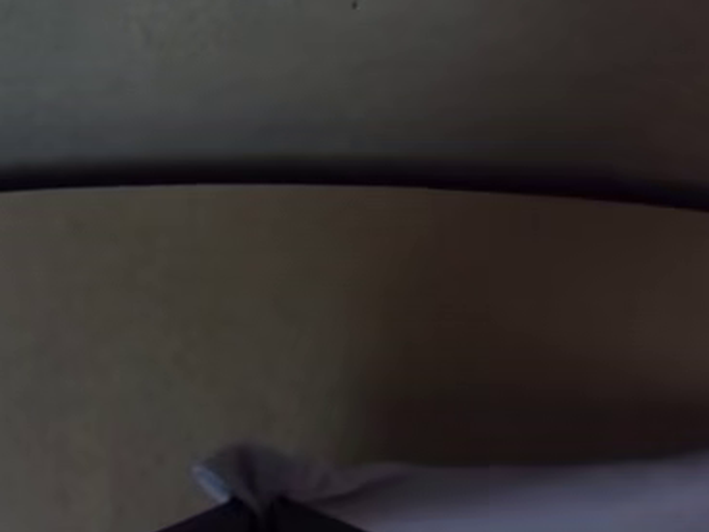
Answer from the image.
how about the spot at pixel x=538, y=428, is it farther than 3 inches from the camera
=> yep
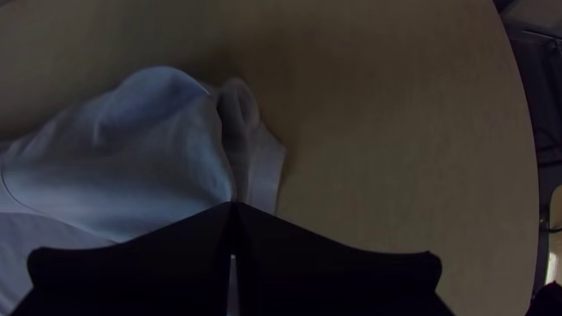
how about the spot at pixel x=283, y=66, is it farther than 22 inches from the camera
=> nope
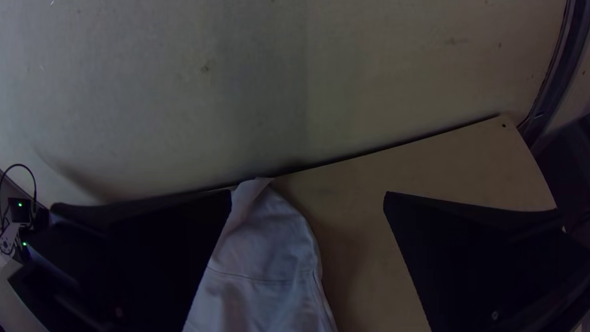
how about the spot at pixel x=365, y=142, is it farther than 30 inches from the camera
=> nope
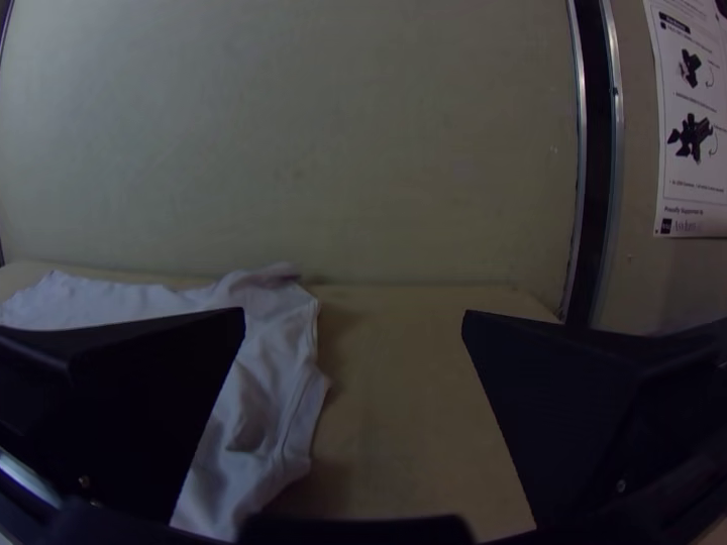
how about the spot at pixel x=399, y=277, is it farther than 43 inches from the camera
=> nope
